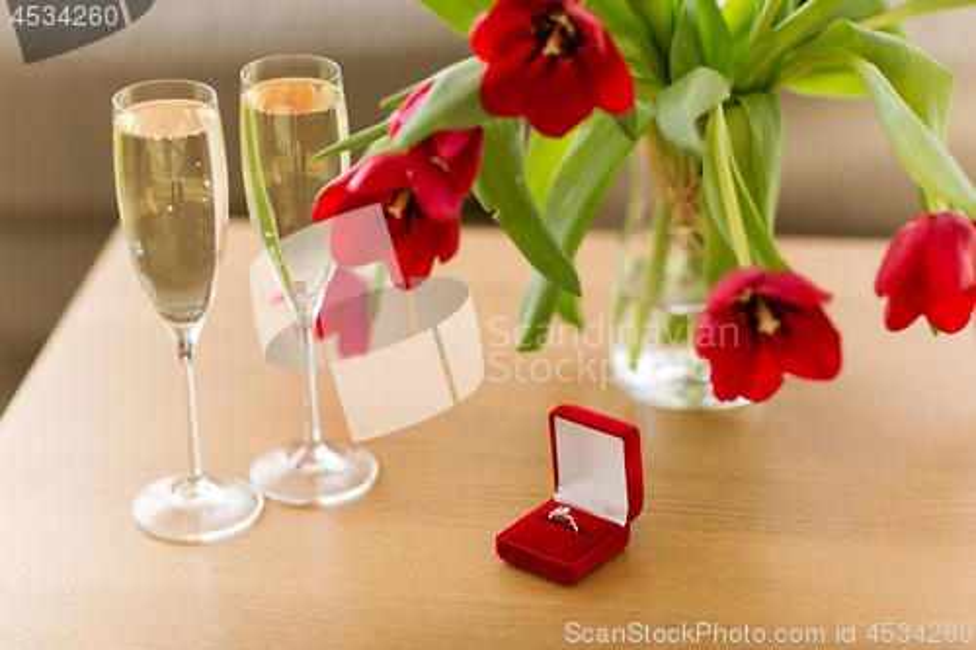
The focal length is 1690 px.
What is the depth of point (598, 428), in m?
0.82
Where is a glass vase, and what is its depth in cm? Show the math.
Position in the image: (662, 284)
Endpoints: (654, 125), (664, 406)
Size in pixels = sqrt((664 - 654)**2 + (406 - 125)**2) = 281 px
Physical size ~ 16.2 cm
Distance from the camera = focal length * physical size / size in pixels = 1690 * 16.2 / 281 = 97.4 cm
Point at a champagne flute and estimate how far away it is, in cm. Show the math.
Position in the image: (178, 276)
Endpoints: (162, 81), (202, 541)
Size in pixels = sqrt((202 - 162)**2 + (541 - 81)**2) = 462 px
Physical size ~ 21.6 cm
Distance from the camera = focal length * physical size / size in pixels = 1690 * 21.6 / 462 = 79.0 cm
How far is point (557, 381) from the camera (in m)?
0.99
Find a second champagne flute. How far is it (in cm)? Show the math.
Position in the image: (299, 250)
Endpoints: (284, 55), (315, 504)
Size in pixels = sqrt((315 - 284)**2 + (504 - 55)**2) = 450 px
Physical size ~ 22.0 cm
Distance from the camera = focal length * physical size / size in pixels = 1690 * 22.0 / 450 = 82.6 cm
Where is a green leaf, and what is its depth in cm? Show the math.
Position in the image: (574, 209)
Endpoints: (520, 350), (639, 104)
Size in pixels = sqrt((639 - 520)**2 + (350 - 104)**2) = 273 px
Physical size ~ 14.4 cm
Distance from the camera = focal length * physical size / size in pixels = 1690 * 14.4 / 273 = 89.1 cm
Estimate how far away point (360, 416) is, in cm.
96.1
